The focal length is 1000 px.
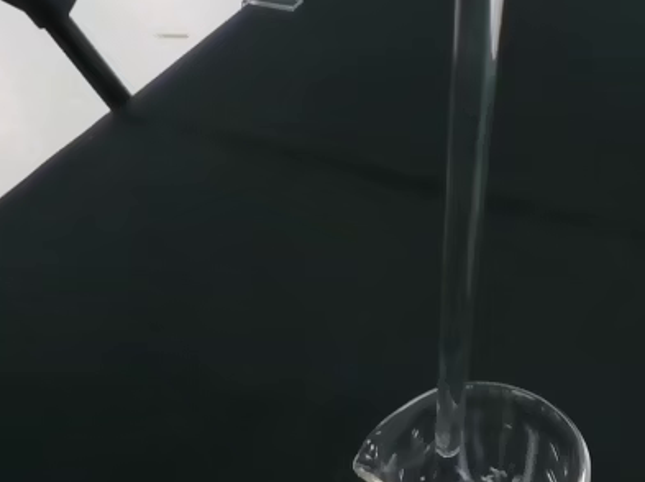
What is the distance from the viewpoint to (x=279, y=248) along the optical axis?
0.56 metres

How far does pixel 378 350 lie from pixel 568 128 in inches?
8.83

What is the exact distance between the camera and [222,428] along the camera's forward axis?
458 mm

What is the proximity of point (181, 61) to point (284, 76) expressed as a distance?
0.268 ft

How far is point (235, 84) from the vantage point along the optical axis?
0.70 metres

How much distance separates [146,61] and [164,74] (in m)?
1.38

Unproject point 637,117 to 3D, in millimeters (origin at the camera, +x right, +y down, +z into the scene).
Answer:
(199, -79, 628)

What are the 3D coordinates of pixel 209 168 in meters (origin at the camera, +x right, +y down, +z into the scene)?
(-0.070, -0.045, 0.623)

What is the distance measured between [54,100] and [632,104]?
1593 mm

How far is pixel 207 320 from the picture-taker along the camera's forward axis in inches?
20.29

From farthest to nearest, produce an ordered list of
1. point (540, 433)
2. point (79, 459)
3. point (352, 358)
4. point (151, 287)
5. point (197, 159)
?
point (197, 159) > point (151, 287) > point (352, 358) > point (79, 459) > point (540, 433)

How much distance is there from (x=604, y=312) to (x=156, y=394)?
0.22 metres

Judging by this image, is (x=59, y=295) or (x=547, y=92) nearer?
(x=59, y=295)

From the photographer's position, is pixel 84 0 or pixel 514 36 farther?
pixel 84 0

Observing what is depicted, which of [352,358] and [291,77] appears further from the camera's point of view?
[291,77]

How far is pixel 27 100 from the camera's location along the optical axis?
6.727 feet

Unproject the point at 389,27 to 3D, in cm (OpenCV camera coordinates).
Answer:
(5.1, -16.1, 75.1)

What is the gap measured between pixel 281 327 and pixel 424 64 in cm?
27.4

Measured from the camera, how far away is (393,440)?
33.5 centimetres

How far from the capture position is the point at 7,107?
203.5 centimetres

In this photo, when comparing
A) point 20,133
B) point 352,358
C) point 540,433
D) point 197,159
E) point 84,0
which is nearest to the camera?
point 540,433

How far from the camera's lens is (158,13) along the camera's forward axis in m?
2.22

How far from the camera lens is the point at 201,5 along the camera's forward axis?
2237 mm
